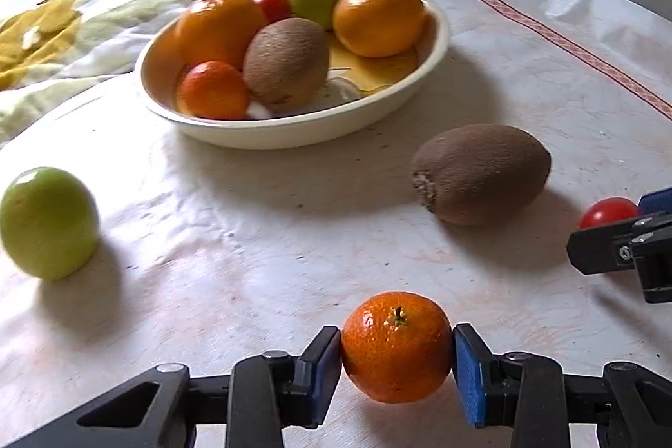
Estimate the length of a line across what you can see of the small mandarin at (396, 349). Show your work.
Physical size ≈ 3.4 cm
Opposite edges: (396, 291), (396, 404)
Apparent size = 404 - 291 = 113 px
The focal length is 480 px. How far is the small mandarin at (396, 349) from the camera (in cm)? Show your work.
Depth = focal length · physical size / apparent size = 480 · 3.4 / 113 = 14.4 cm
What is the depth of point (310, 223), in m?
0.221
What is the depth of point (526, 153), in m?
0.208
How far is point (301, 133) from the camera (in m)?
0.226
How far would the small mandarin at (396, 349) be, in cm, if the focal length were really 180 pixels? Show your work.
Depth = focal length · physical size / apparent size = 180 · 3.4 / 113 = 5.4 cm
